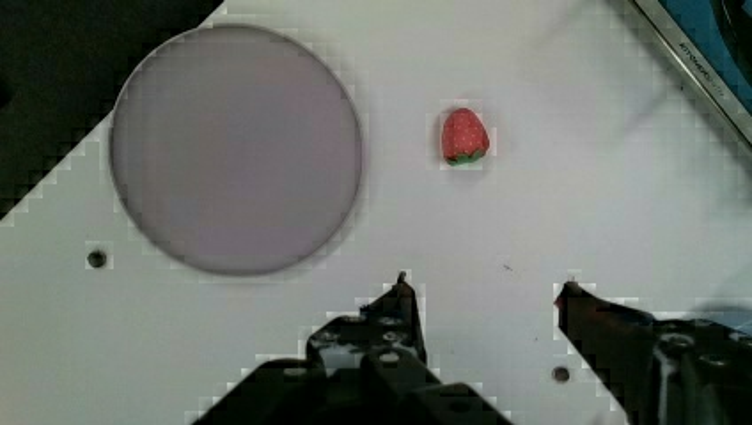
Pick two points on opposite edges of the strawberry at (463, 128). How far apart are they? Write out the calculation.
Real size ≈ 4.9 cm
Edges: (461, 108), (466, 159)
Apparent size = √((466 − 461)² + (159 − 108)²) = 51 px
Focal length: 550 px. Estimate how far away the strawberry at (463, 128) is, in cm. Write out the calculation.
Depth = focal length × real size ÷ apparent size = 550 × 4.9 ÷ 51 = 52.8 cm
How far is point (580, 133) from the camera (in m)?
0.52
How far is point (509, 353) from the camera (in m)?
0.51
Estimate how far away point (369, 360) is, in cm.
10.8
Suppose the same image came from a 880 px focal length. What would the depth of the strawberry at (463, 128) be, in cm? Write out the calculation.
Depth = focal length × real size ÷ apparent size = 880 × 4.9 ÷ 51 = 84.5 cm
